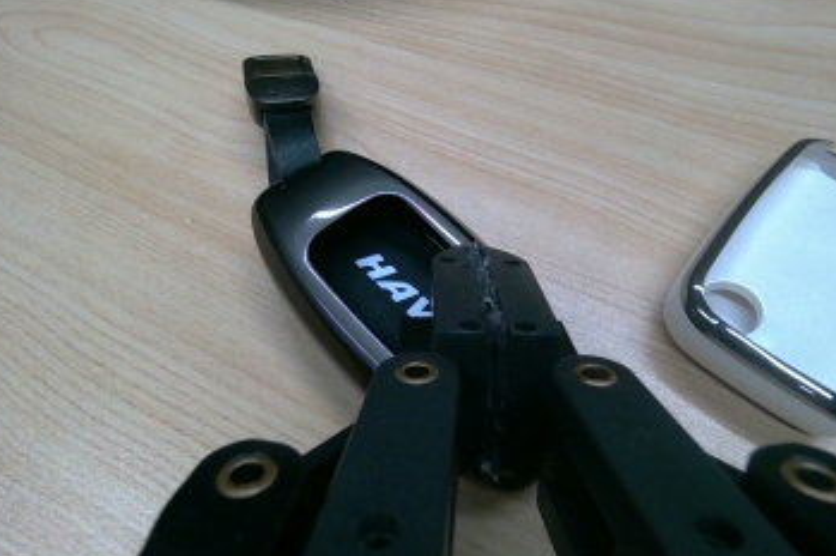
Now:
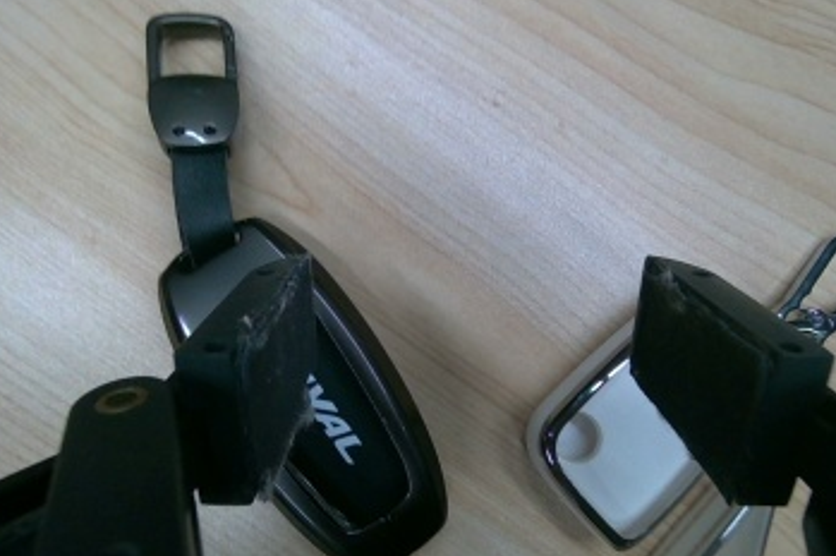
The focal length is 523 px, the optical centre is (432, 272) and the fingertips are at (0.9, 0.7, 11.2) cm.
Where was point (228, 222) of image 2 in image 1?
[315, 156]
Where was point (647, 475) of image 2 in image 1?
out of view
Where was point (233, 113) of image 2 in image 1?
[313, 89]
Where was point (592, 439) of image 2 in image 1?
[750, 309]
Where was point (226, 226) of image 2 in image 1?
[313, 160]
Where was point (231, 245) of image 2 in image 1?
[319, 169]
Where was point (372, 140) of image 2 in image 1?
[435, 114]
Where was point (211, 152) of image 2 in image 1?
[298, 110]
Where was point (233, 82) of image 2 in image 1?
[313, 73]
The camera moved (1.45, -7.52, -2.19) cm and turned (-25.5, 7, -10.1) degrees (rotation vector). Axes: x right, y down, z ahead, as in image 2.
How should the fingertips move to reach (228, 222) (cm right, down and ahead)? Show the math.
In image 1: (315, 156)
Lens distortion: small
Corrected for the turn = (315, 156) rotated by (25.5, -7, 10.1) degrees = (259, -182)
Shift in y = -182 − 222 = -404 px
Pixels from centre = -182 − 272 = -454 px
Depth = (focal length × move down − pixels from centre × move ahead) ÷ shift = (523 × (-7.52) − (-454) × (-2.19)) ÷ (-404) = (-3932.96 − 994.26) ÷ (-404) = -4927.22 ÷ (-404) = 12.2 cm
Right of the camera = (x − centre x) × depth ÷ focal length = (228 − 432) × 12.2 ÷ 523 = -4.8 cm
Down from the camera = (y − centre y) × depth ÷ focal length = (222 − 272) × 12.2 ÷ 523 = -1.2 cm
Offset = (right, down, depth) − fingertips = (-4.8, -1.2, 12.2) − (0.9, 0.7, 11.2) = (-5.7, -1.9, 1.0) cm
Between the fingers? no
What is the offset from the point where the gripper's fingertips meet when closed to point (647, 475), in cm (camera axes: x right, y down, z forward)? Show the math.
In image 1: out of view, so can't triangulate
Estimated depth ≈ 13.1 cm
Right of the camera = (x − centre x) × depth ÷ focal length = (647 − 432) × 13.1 ÷ 523 = 5.4 cm
Down from the camera = (y − centre y) × depth ÷ focal length = (475 − 272) × 13.1 ÷ 523 = 5.1 cm
Offset = (right, down, depth) − fingertips = (5.4, 5.1, 13.1) − (0.9, 0.7, 11.2) = (4.5, 4.4, 1.9) cm
Between the fingers? no
